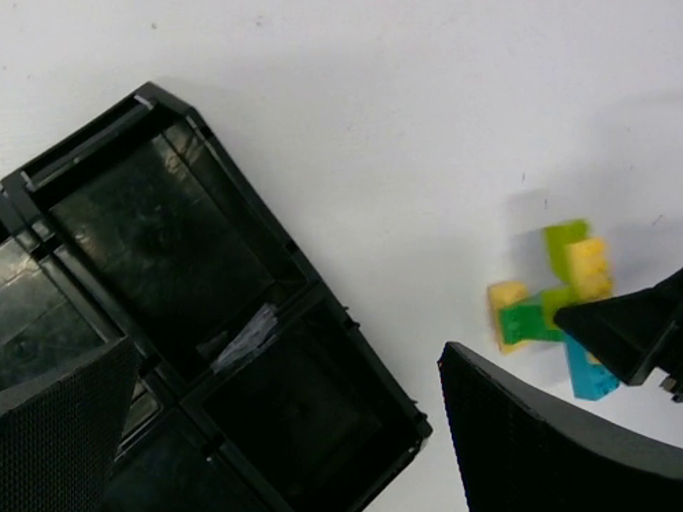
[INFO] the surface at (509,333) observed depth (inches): 18.9
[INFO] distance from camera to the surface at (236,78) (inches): 16.4
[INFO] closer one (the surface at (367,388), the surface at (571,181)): surface at (367,388)
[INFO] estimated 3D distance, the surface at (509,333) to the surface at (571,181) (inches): 6.7
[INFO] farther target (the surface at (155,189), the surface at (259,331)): surface at (155,189)
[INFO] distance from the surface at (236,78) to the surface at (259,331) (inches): 8.1
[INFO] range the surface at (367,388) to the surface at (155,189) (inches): 8.6
